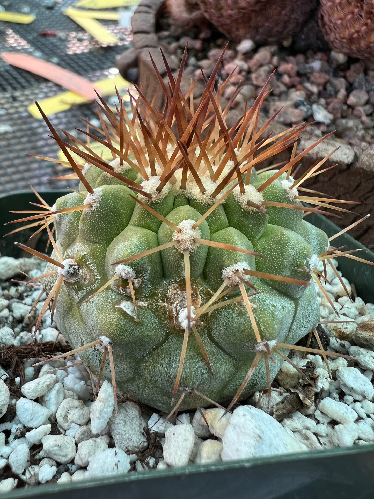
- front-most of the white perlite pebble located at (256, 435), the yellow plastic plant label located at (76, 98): the white perlite pebble
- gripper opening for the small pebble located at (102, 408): 5 mm
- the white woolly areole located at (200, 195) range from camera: 139 mm
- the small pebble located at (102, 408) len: 12 mm
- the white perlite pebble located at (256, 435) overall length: 18 mm
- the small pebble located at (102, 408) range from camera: 143 mm
